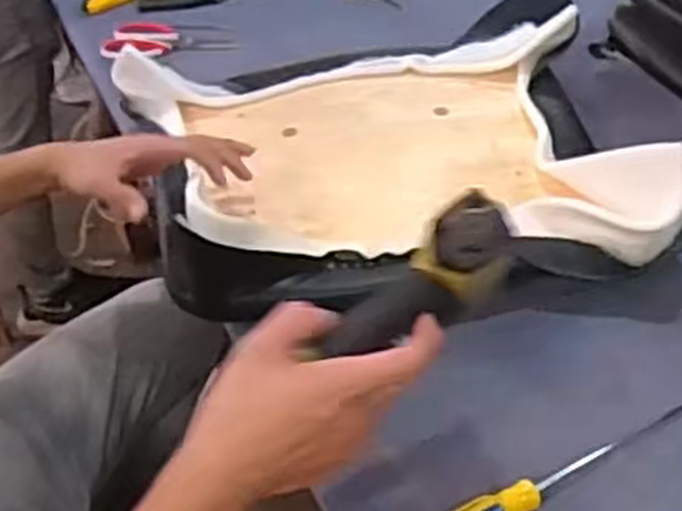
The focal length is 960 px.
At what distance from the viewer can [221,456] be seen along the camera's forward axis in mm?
537

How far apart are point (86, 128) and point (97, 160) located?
5.106ft

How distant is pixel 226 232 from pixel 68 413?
274 mm

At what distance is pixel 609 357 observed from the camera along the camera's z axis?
825 mm

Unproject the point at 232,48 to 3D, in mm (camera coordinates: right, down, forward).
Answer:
(-156, -301, 1418)

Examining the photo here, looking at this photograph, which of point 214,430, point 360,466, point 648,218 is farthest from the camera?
point 648,218

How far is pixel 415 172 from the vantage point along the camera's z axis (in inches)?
39.93

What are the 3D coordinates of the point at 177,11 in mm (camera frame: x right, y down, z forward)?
(-251, -377, 1511)

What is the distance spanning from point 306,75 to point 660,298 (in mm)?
512

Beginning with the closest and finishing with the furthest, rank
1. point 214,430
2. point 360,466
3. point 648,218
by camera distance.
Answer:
point 214,430 → point 360,466 → point 648,218

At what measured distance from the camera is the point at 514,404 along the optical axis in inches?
30.85

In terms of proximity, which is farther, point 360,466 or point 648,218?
point 648,218

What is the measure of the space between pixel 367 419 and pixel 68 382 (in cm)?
49.9

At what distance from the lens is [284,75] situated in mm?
1173

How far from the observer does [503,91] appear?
1125 millimetres

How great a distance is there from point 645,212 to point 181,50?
0.81 metres

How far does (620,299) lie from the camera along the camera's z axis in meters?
0.90

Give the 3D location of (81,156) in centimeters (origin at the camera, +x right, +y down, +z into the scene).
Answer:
(-23.7, -9.1, 89.8)

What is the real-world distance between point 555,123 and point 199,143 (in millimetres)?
412

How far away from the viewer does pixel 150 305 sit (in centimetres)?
106.3

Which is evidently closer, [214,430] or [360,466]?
[214,430]

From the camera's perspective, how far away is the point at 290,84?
1159 millimetres
